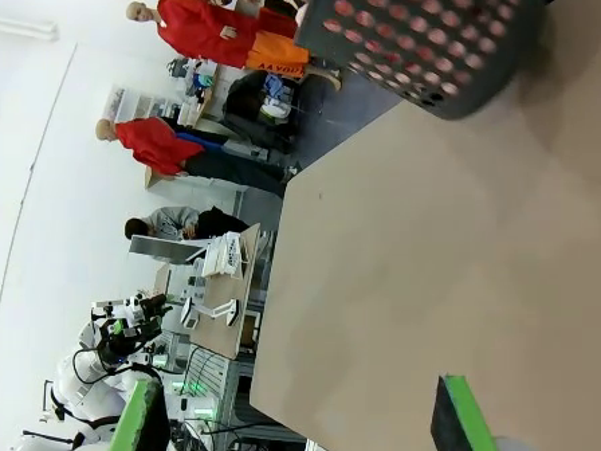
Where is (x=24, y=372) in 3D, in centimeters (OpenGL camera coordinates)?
(-251.8, -132.2, -380.8)

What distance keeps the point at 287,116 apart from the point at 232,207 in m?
1.24

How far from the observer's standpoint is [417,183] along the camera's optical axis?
71.2 centimetres

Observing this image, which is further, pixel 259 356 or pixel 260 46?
pixel 260 46

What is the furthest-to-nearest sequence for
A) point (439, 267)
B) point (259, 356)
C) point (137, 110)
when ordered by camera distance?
point (137, 110), point (259, 356), point (439, 267)

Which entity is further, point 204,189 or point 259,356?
point 204,189

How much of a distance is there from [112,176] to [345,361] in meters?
4.06

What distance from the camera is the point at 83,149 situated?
13.939ft

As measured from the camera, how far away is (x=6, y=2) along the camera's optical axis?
3650 mm

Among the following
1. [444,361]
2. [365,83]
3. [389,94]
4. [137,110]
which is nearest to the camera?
[444,361]

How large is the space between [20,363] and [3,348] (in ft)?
0.70

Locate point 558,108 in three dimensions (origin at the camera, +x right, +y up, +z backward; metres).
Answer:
(0.281, 0.130, -0.469)

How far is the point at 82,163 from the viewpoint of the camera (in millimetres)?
4230

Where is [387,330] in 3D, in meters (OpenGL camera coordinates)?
(0.126, -0.152, -0.687)

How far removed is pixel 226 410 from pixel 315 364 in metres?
1.23

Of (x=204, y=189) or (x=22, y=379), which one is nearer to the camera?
(x=22, y=379)

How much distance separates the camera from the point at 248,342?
2.01 meters

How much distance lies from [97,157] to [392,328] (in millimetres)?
4227

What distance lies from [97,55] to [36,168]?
1.28 m

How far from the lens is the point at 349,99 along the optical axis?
3.35 metres

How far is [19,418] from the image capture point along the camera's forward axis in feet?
12.20

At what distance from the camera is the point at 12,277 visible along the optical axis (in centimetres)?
386.6

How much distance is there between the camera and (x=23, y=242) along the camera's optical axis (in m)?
3.94
